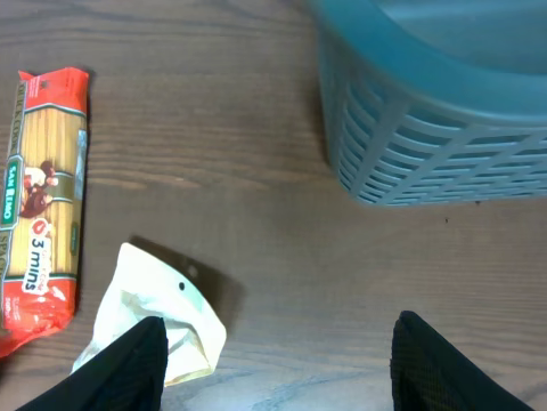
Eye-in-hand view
**Depth reading at the spot at pixel (211,332), in mm? Just the number.**
298

**Give me the range from the camera to the spot at pixel (184,184). (in mm) Just the number.**
399

**Find the depth of the spot at pixel (174,312). (in mm) Just the number.**
340

**More than 900 mm between the camera and the spot at pixel (39,53)? Return a boolean.**
False

**Does the camera see the spot at pixel (512,273) from a shorter distance than the spot at pixel (125,47)? Return a boolean.**
True

